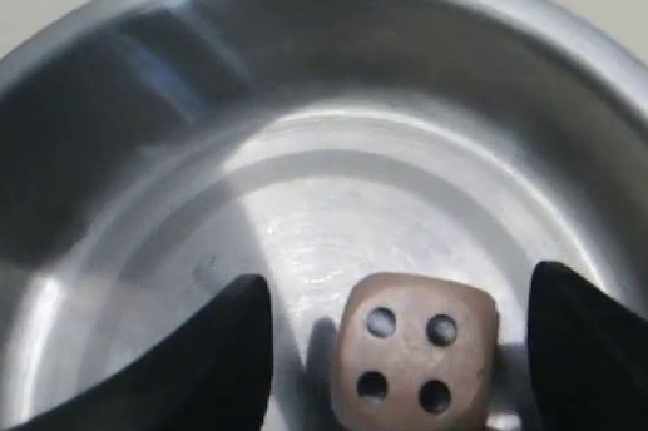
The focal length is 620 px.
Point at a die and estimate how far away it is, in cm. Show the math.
Pixel: (419, 335)
Endpoints: (335, 350), (490, 371)
Apparent size = sqrt((490 - 335)**2 + (371 - 350)**2) = 156 px
True size ~ 2.9 cm
Depth = focal length * true size / apparent size = 620 * 2.9 / 156 = 11.5 cm
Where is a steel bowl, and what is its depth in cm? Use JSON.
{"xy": [310, 118], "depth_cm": 16.4}
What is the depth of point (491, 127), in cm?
15.0
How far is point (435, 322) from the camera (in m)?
0.117
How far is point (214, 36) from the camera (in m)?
0.146
